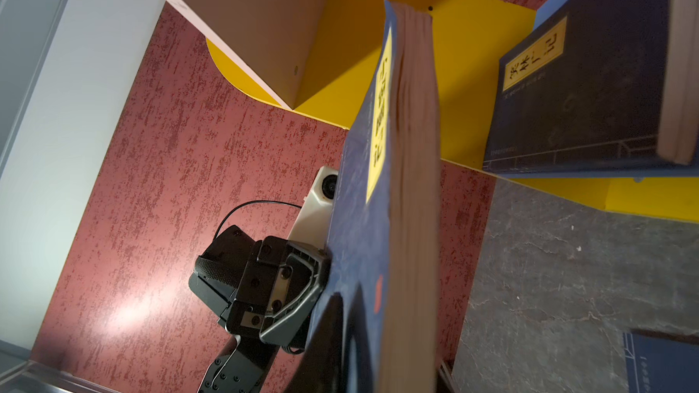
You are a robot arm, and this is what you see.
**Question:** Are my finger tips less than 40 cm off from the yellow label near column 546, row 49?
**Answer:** Yes

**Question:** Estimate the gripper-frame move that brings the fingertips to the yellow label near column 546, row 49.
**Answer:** Right 16.9 cm, up 6.3 cm, forward 18.8 cm

